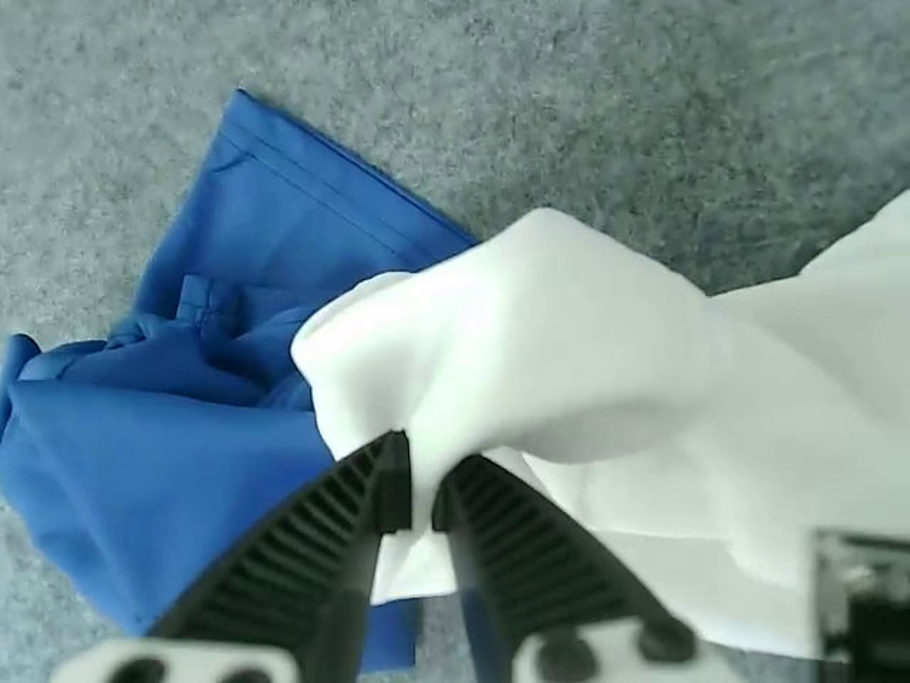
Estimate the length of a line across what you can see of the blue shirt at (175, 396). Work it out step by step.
Physical size ≈ 15.1 cm
Edges: (39, 546), (379, 173)
Size in pixels = √((379 - 39)² + (546 - 173)²) = 505 px
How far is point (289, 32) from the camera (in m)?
0.237
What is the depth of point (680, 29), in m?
0.201
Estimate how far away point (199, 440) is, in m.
0.161
